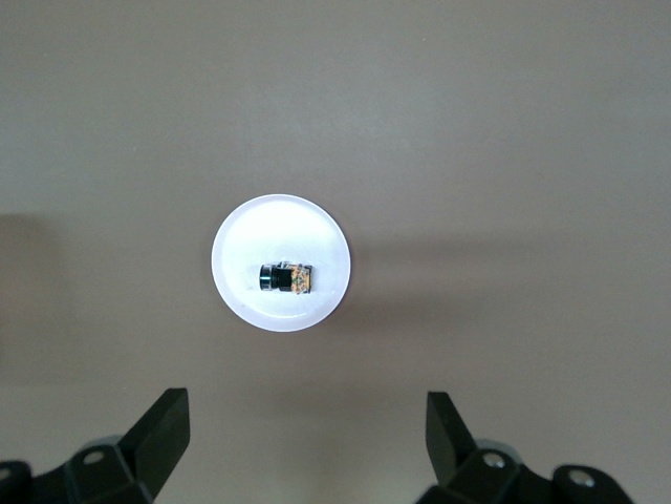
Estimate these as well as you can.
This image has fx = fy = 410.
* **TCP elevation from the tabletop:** 38.0 cm
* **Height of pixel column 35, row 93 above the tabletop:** 0.0 cm
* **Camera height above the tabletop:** 52.9 cm
